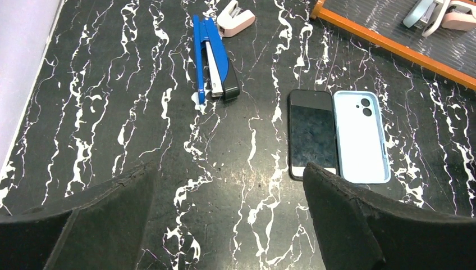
1. How far ahead along the tool axis is the dark phone at (312, 135) from the TCP, in millimeters? Number only.
162
2. How far are the fingers' ends from the blue stapler at (210, 55), in millimeters? Number only.
278
3. How far am I from the light-blue case at (358, 137), measured at the fingertips, in millimeters? Number only.
312
4. is the dark phone at (312, 135) on the gripper's right side
Yes.
